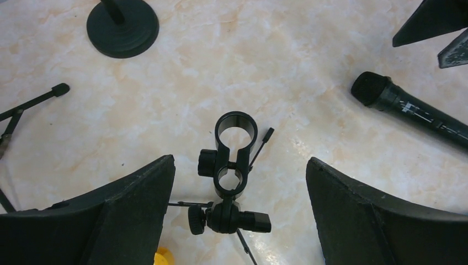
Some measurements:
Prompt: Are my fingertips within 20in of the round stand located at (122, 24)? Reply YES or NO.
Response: YES

